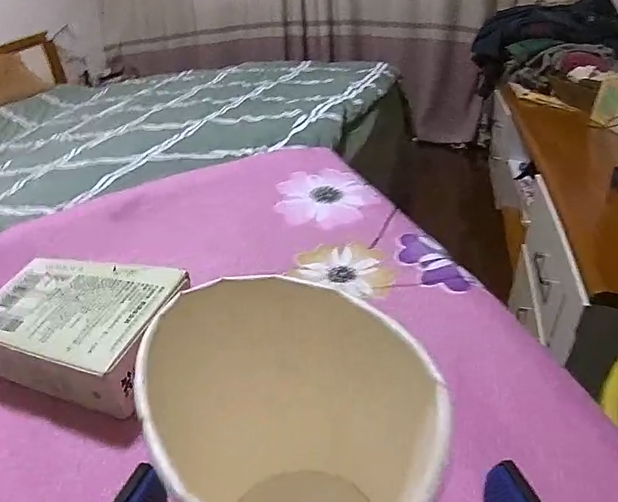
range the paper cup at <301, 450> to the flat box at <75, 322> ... 0.129 m
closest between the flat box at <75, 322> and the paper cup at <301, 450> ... the paper cup
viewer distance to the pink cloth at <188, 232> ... 0.315 m
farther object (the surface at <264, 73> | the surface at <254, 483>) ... the surface at <264, 73>
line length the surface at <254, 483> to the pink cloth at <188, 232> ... 0.202 m
